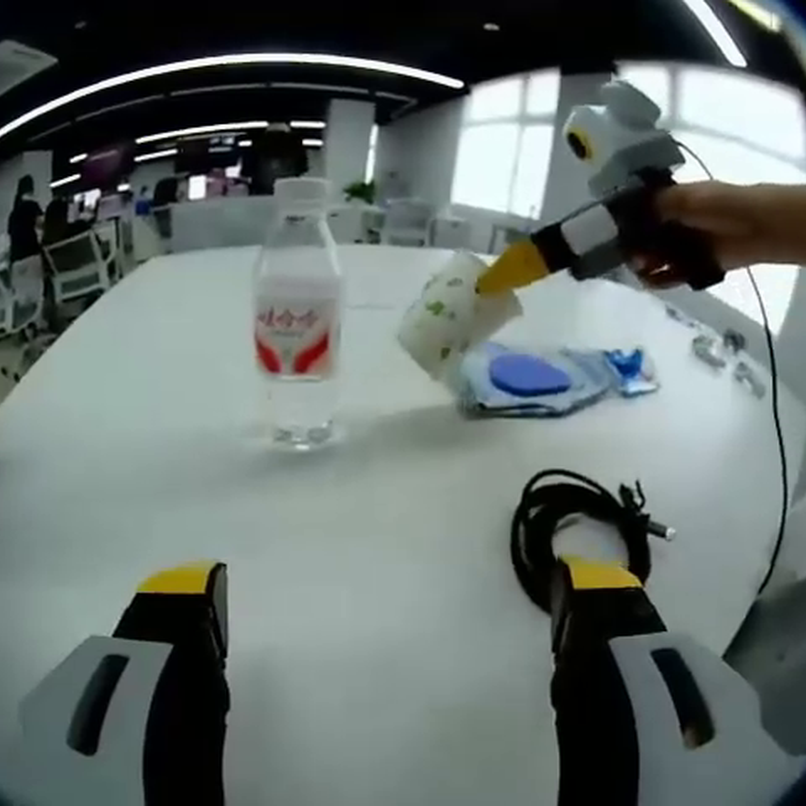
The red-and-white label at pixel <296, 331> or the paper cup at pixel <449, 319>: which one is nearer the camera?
That would be the red-and-white label.
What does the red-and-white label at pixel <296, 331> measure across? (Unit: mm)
Roughly 48 mm.
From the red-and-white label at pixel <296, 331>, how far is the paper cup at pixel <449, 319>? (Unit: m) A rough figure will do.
They're about 0.10 m apart.
